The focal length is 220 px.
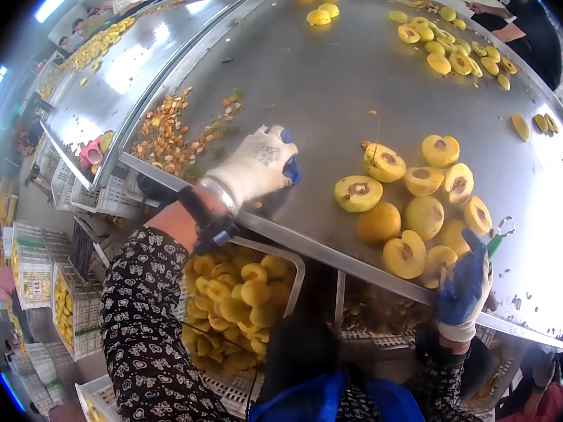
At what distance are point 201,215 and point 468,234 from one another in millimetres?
344

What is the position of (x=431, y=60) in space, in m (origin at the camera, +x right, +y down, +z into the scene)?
(0.372, -0.391, 0.348)

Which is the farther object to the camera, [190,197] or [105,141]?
[105,141]

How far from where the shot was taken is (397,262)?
0.267 metres

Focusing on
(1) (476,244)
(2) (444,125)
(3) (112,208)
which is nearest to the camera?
(1) (476,244)

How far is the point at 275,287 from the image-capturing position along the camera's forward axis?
1.653 feet

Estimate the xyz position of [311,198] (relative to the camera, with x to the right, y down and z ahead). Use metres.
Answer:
(0.053, -0.022, 0.375)

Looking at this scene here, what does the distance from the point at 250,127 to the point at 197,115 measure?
0.484 ft

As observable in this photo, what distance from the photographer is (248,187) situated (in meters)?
0.268

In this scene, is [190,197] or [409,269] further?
[409,269]

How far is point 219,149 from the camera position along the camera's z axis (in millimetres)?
401

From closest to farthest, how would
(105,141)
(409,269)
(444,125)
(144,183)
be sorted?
(409,269) → (444,125) → (105,141) → (144,183)

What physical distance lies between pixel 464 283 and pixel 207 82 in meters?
0.648

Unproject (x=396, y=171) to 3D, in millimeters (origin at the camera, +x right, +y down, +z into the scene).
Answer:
(172, -61, 289)

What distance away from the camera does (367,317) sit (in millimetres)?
548

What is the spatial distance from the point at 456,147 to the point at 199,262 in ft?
2.146

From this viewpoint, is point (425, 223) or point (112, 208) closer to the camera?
point (425, 223)

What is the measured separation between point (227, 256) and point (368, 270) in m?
0.428

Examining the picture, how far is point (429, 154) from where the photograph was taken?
0.292m

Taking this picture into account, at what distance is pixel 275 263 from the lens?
519 mm

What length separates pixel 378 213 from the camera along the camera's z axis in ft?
0.959

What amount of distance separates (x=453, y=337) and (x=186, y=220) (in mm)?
387

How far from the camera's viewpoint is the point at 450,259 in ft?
0.816
